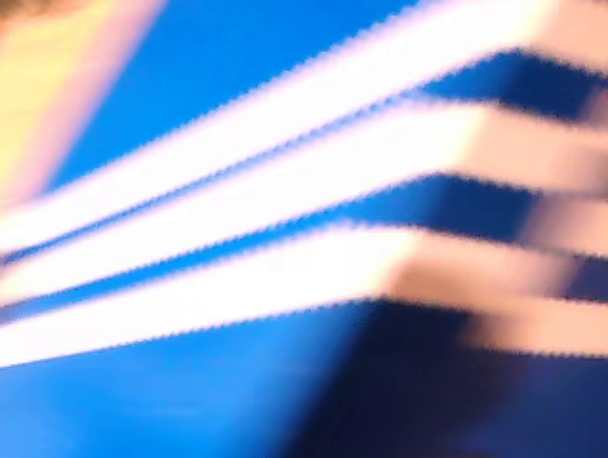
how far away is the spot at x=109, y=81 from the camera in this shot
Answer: 0.303 m
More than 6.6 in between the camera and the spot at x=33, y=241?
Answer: Yes
